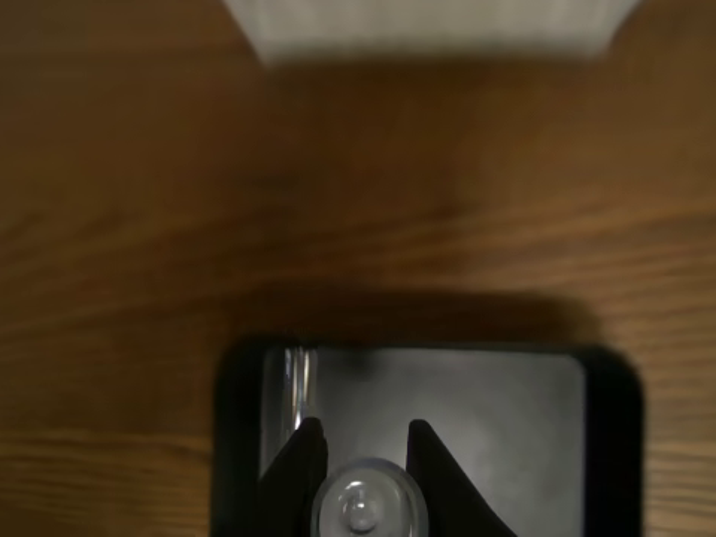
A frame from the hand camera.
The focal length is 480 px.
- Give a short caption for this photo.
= Gripper above a dark-rimmed tray
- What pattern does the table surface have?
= It has a streaky brown wood grain.
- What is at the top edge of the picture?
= It is a blurry, whitish object with slanted sides, only partly in view.
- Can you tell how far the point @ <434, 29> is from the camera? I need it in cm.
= 23.4
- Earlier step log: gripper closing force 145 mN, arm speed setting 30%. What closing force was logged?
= 145 mN
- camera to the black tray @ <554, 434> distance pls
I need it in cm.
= 23.9
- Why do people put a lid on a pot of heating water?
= A lid traps heat and steam, so the water boils sooner.
